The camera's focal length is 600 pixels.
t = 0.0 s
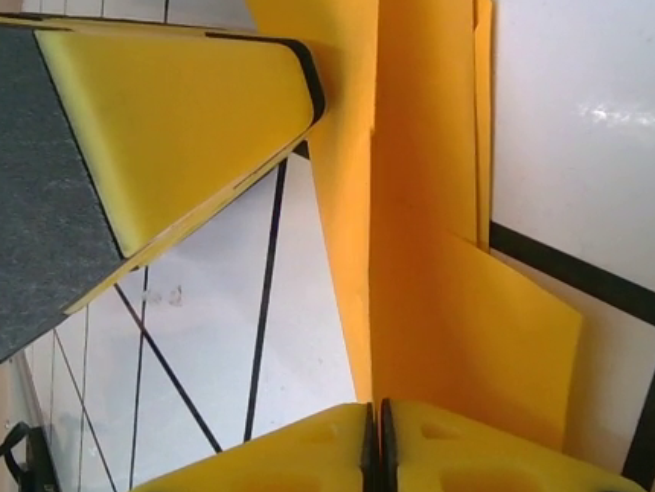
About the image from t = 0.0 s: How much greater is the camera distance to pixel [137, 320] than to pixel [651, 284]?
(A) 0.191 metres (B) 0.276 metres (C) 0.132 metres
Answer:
A
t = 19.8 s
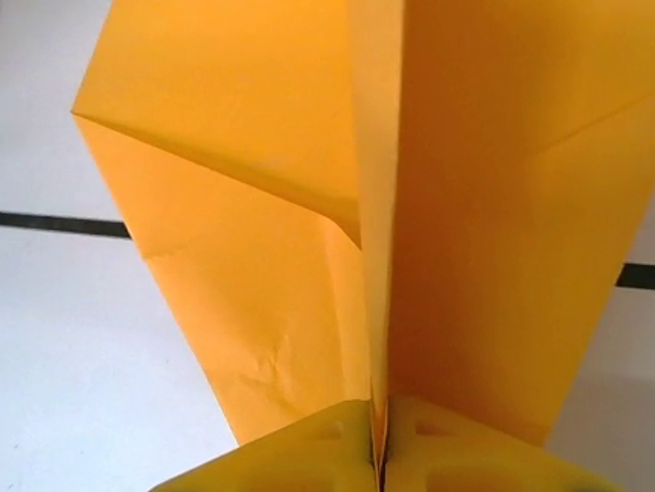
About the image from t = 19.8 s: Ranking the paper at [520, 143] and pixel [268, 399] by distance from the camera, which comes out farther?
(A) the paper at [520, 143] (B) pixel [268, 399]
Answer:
B
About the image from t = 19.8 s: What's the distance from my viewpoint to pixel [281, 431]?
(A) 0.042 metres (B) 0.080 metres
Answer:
B
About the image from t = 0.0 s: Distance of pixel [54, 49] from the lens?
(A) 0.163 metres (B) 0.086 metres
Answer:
B
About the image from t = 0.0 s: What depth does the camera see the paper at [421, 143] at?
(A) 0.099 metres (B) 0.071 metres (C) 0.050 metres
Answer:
A
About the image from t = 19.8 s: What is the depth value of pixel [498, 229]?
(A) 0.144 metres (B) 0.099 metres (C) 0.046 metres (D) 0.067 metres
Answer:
B
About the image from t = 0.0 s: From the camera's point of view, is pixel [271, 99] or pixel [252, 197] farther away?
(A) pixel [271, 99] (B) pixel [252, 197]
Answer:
B
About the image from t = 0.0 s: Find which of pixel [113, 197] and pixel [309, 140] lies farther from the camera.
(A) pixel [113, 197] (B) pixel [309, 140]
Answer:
B
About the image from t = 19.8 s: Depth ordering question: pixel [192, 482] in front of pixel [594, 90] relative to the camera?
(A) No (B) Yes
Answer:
B
